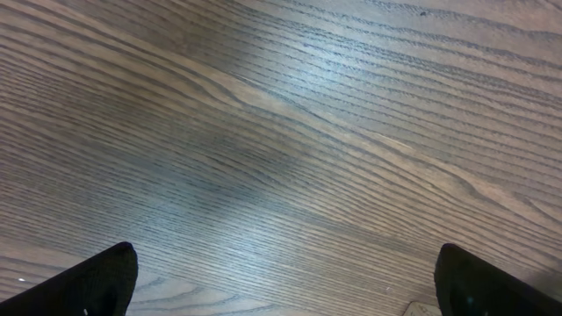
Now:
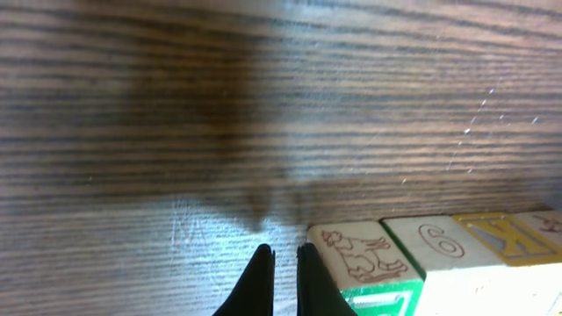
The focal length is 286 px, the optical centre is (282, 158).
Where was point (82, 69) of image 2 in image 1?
[380, 227]
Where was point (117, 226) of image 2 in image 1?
[351, 276]
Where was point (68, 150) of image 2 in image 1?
[358, 247]
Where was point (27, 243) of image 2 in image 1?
[320, 272]
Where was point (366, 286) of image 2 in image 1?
out of view
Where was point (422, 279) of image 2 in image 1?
out of view
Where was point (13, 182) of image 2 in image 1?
[335, 251]
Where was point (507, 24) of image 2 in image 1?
[504, 252]
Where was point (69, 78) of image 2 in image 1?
[375, 228]
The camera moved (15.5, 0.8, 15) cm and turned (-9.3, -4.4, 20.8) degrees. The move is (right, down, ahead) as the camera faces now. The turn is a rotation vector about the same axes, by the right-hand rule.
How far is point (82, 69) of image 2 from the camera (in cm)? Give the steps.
In image 1: (380, 227)
Lens distortion: small
Without the rotation = (380, 227) rotated by (9.3, 4.4, -20.8) degrees = (413, 138)
Disparity in x = 413 - 82 = 331 px
Pixels from centre = 413 - 282 = 131 px
Depth = (focal length * move right - pixels from centre * move ahead) / disparity = (286 * 15.5 - 131 * 15) / 331 = (4433 - 1965) / 331 = 2468 / 331 = 7.5 cm
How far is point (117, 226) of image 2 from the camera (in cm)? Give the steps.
In image 1: (351, 276)
Lens distortion: small
Without the rotation = (351, 276) rotated by (9.3, 4.4, -20.8) degrees = (400, 193)
Disparity in x = 400 - 117 = 283 px
Pixels from centre = 400 - 282 = 118 px
Depth = (focal length * move right - pixels from centre * move ahead) / disparity = (286 * 15.5 - 118 * 15) / 283 = (4433 - 1770) / 283 = 2663 / 283 = 9.4 cm
